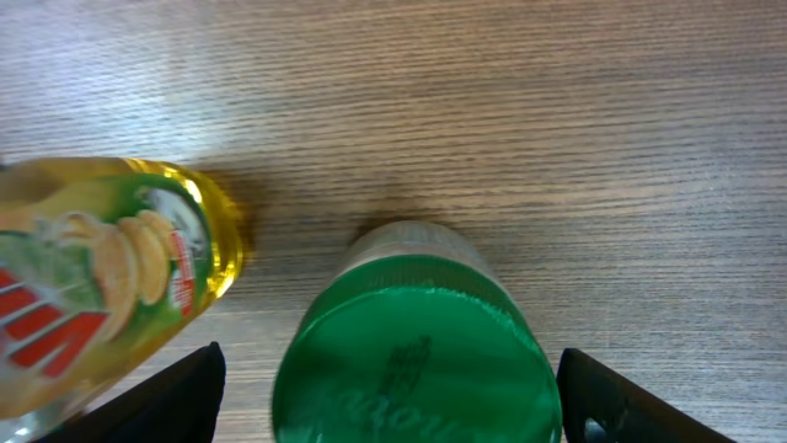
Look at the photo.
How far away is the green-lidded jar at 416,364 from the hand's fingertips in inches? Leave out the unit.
0.6

